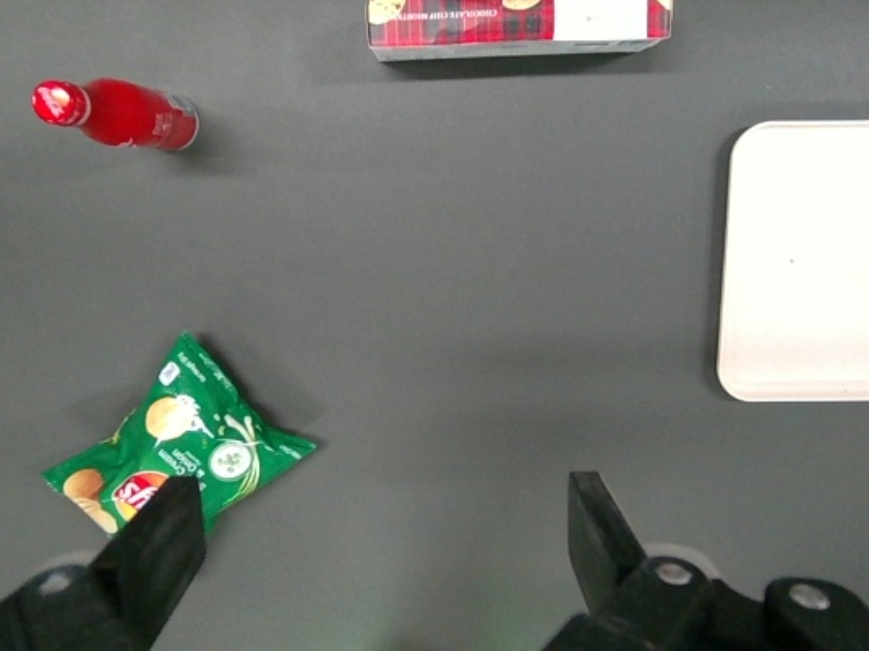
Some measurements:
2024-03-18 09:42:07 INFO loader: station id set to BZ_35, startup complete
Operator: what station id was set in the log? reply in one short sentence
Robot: the station id was set to BZ_35.
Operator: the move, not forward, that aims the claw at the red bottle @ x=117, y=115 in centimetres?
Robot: Left by 19.9 centimeters / up by 11.5 centimeters
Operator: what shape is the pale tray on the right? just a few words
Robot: rectangular with rounded corners
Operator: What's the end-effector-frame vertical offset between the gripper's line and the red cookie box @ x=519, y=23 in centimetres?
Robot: Up by 18.8 centimeters
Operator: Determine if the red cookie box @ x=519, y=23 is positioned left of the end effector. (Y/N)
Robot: N
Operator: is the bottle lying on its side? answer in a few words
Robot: yes, on its side
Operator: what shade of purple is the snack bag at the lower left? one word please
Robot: green
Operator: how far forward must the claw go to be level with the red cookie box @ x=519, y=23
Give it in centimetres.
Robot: 35.0 centimeters
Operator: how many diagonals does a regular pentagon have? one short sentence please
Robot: a regular pentagon has five diagonals.
